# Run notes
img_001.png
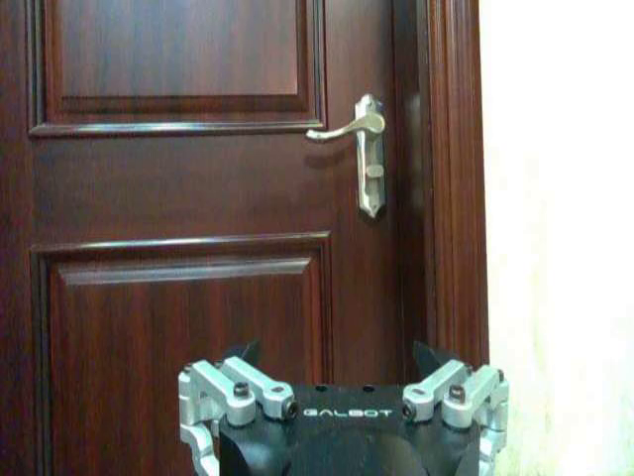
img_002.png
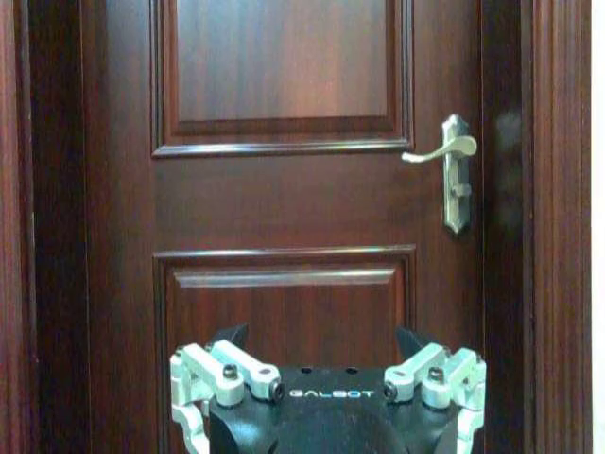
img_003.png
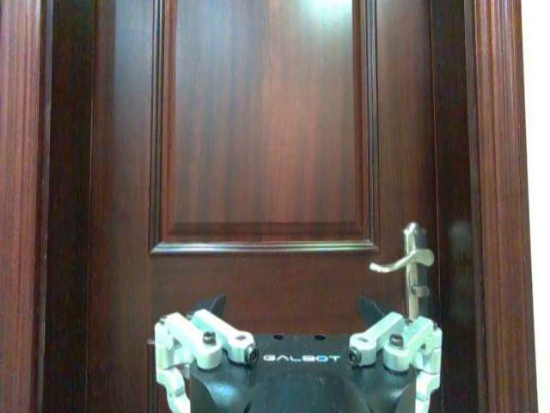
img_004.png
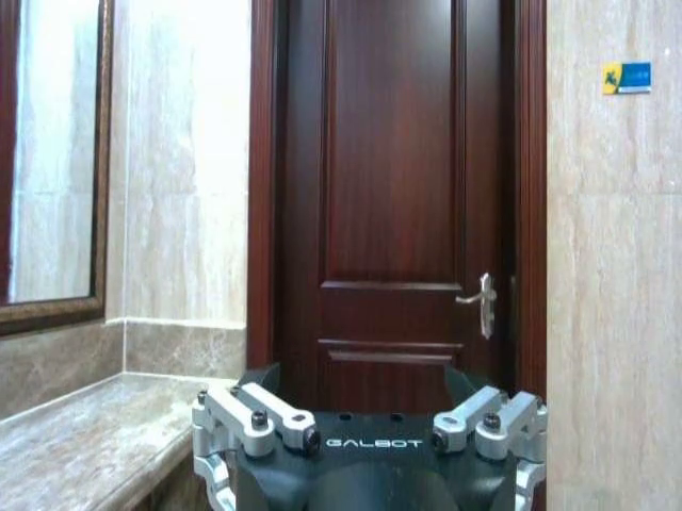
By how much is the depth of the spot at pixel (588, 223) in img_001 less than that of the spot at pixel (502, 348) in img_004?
571 mm
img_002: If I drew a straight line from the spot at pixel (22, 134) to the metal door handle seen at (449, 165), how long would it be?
633 mm
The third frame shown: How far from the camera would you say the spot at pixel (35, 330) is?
428 mm
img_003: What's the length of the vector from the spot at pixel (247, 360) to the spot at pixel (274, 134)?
458 mm
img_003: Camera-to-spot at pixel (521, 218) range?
430 mm
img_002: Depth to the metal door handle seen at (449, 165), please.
508 mm
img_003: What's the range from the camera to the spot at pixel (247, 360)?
127 mm
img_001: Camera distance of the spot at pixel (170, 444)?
506 mm
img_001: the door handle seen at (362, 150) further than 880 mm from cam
no
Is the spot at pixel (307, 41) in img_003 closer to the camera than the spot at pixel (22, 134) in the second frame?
no
